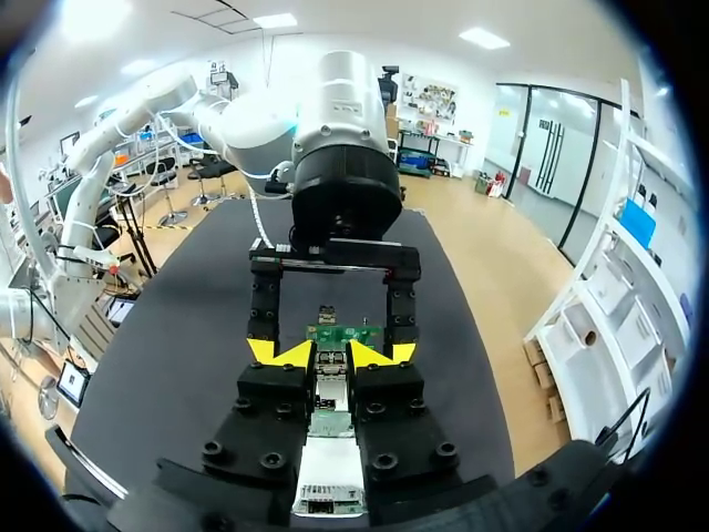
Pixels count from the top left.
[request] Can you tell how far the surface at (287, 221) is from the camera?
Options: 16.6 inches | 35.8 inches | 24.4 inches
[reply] 24.4 inches
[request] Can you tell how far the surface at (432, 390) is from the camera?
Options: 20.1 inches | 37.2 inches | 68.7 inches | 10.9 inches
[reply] 10.9 inches
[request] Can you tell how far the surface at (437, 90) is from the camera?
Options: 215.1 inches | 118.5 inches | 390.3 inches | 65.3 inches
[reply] 118.5 inches
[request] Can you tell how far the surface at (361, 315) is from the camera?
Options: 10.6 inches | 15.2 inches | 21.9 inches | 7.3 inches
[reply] 15.2 inches
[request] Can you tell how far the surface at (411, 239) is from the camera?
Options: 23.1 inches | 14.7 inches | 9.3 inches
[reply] 23.1 inches
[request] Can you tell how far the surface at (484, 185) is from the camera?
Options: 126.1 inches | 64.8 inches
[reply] 126.1 inches
